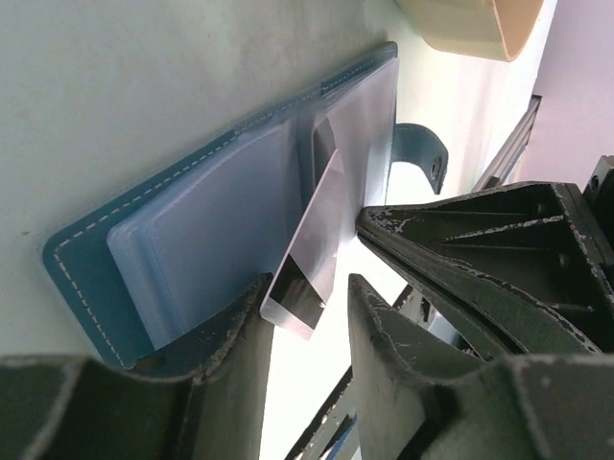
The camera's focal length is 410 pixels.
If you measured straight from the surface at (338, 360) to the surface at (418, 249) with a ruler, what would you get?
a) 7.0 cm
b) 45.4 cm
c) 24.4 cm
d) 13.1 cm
d) 13.1 cm
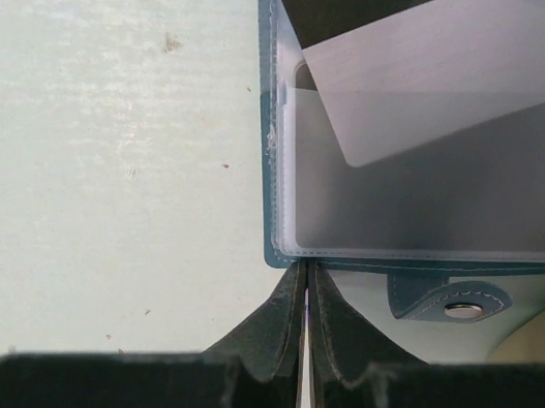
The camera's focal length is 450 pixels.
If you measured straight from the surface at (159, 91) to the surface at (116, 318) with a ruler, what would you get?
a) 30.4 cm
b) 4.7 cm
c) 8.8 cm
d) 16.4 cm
c) 8.8 cm
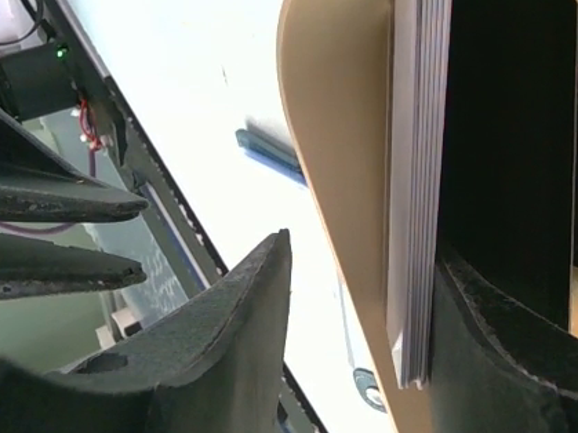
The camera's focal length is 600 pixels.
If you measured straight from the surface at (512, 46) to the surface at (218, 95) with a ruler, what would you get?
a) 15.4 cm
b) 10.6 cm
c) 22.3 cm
c) 22.3 cm
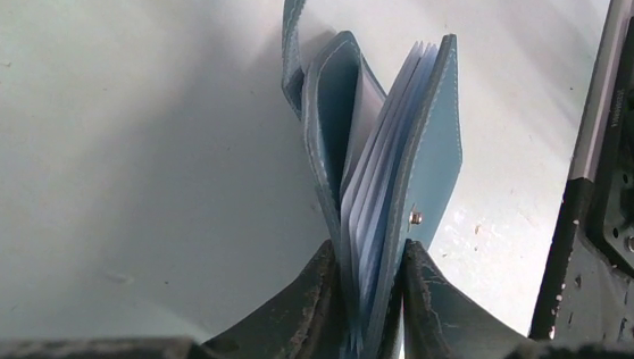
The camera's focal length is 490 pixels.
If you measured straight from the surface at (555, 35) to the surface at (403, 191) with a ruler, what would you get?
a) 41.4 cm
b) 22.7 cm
b) 22.7 cm
